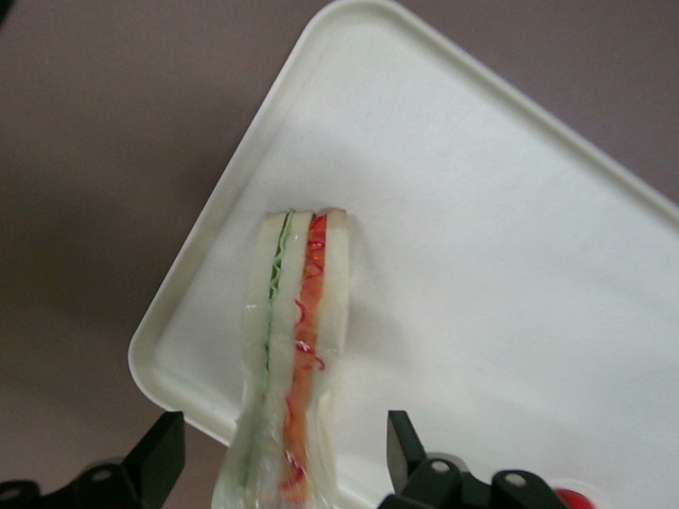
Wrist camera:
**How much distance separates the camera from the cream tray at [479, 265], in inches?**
Approx. 9.2 in

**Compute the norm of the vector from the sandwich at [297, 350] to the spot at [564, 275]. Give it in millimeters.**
Approx. 158 mm

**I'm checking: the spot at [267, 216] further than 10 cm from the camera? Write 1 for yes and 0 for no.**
1

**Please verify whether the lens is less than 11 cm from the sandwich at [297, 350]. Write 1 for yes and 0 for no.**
0

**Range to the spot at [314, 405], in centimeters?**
Approx. 17.7 cm

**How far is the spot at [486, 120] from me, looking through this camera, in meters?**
Approx. 0.216 m

